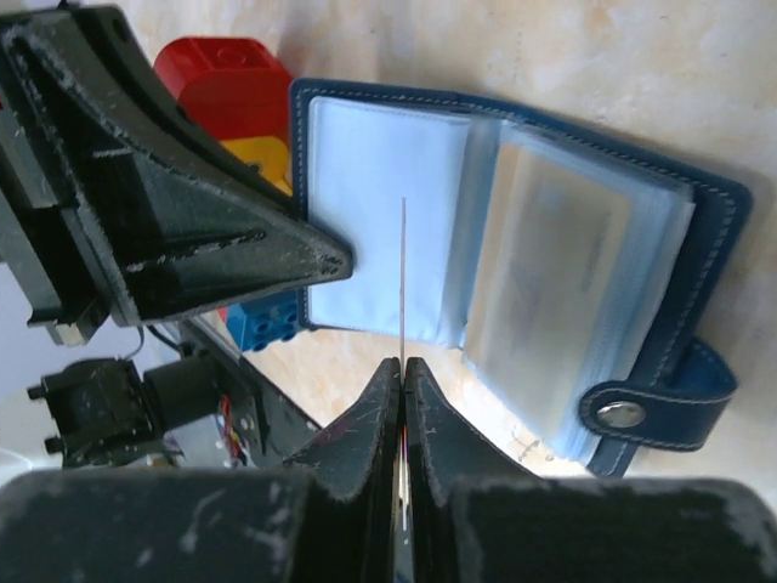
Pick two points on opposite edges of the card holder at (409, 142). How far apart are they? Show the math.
Real span ≈ 14.2 cm
Opposite edges: (295, 191), (694, 338)
Span in pixels = √((694 - 295)² + (338 - 191)²) = 425 px
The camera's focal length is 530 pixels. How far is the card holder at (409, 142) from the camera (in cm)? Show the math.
Distance from the camera = focal length · real span / span in pixels = 530 · 14.2 / 425 = 17.7 cm
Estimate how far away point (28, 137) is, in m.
0.14
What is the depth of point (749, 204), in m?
0.12
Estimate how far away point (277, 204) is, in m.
0.19
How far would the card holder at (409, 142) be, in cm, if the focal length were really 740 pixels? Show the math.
Distance from the camera = focal length · real span / span in pixels = 740 · 14.2 / 425 = 24.7 cm
